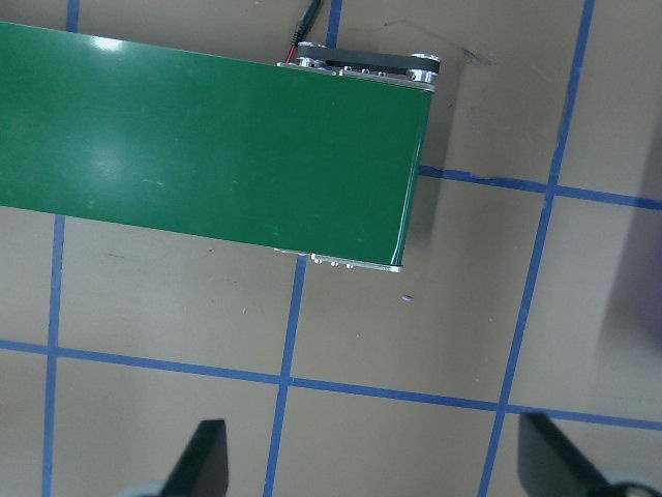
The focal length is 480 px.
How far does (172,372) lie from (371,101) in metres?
0.343

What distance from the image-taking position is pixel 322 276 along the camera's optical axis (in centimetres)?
49.3

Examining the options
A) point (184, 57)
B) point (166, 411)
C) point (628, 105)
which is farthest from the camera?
point (166, 411)

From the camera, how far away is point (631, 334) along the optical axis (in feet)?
1.681

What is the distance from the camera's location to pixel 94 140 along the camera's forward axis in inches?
15.62

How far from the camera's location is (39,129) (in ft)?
1.295

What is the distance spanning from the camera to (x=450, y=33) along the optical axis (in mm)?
455

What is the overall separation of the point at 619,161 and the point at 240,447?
1.632 ft

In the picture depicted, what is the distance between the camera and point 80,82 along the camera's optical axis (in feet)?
1.279

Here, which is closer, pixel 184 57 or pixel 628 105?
pixel 184 57

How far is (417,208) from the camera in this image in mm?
483

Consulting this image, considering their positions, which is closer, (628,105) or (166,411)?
(628,105)

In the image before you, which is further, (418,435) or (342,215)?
(418,435)

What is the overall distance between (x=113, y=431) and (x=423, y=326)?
1.160 ft

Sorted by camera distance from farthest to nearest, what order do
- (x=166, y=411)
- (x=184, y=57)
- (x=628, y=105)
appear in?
(x=166, y=411) → (x=628, y=105) → (x=184, y=57)

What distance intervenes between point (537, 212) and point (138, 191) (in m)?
0.381

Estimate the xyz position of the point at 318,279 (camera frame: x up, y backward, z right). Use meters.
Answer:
(-0.032, -0.493, -0.018)

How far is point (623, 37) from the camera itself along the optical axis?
460 millimetres

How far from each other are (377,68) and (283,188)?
12.6 centimetres

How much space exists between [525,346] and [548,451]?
41.8 centimetres

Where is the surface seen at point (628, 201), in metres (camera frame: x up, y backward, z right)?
(0.047, -0.487, 0.299)

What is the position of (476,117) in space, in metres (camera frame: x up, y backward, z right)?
(0.128, -0.469, 0.138)

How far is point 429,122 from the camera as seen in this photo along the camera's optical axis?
1.537 ft
